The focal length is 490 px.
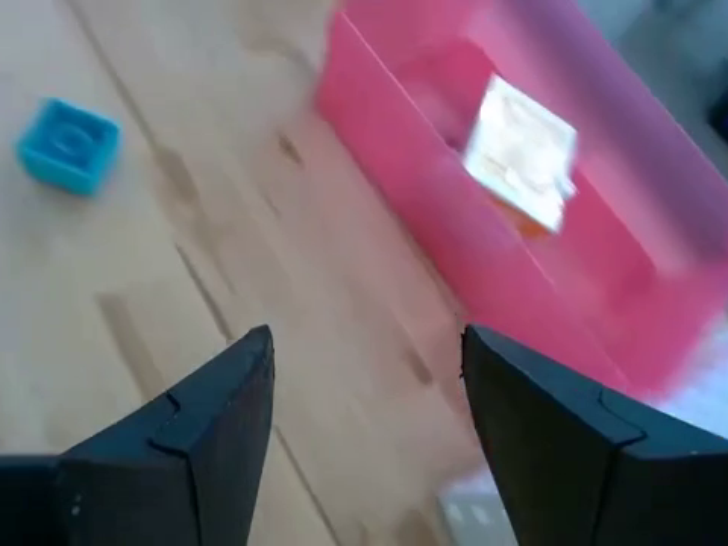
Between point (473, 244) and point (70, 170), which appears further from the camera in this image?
point (473, 244)

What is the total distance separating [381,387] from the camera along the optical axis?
25.0 cm

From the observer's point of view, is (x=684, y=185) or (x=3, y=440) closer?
(x=3, y=440)

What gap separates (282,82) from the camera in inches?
11.85

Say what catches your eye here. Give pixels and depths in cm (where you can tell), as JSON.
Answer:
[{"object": "pink tray", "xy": [563, 288]}, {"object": "small blue brick", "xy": [69, 144], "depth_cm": 21.3}, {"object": "card pack", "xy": [522, 152], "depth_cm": 30.0}]

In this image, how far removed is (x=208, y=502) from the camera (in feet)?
0.21

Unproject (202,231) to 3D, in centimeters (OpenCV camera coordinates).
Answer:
(-8.1, -2.1, 24.4)

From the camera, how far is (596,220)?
0.37 metres

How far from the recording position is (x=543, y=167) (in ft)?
0.99

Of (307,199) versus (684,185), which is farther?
(684,185)

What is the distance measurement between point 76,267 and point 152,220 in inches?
1.62

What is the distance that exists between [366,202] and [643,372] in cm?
16.9

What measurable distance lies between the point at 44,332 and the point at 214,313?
71 millimetres

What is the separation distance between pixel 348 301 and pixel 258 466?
17.4 centimetres

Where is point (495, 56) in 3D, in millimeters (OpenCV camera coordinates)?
(101, -167, 388)

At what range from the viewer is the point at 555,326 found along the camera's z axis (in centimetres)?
24.1

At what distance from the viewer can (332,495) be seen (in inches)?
8.71

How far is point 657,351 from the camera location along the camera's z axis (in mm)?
267
